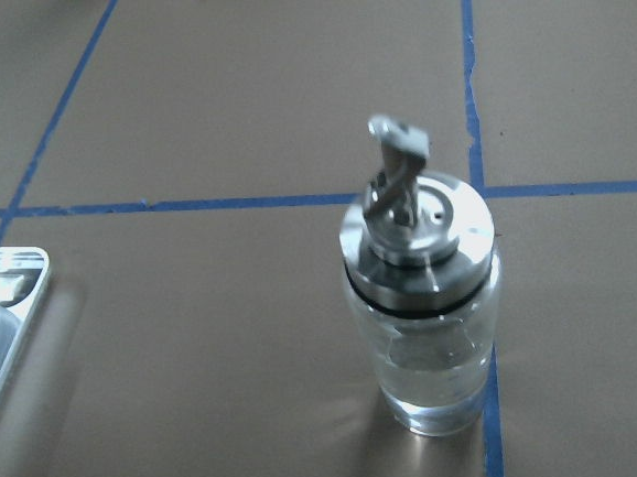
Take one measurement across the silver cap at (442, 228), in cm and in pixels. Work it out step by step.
Actual size ≈ 4.9 cm
Opposite edges: (352, 204), (492, 242)
Size in the image = sqrt((492 - 352)^2 + (242 - 204)^2) = 145 px
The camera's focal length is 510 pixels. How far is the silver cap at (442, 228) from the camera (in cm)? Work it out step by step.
Depth = focal length * actual size / size in the image = 510 * 4.9 / 145 = 17.2 cm
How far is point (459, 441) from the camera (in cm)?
29.1
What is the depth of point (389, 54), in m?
0.469
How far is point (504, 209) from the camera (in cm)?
36.5
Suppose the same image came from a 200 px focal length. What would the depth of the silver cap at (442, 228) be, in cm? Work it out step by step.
Depth = focal length * actual size / size in the image = 200 * 4.9 / 145 = 6.8 cm
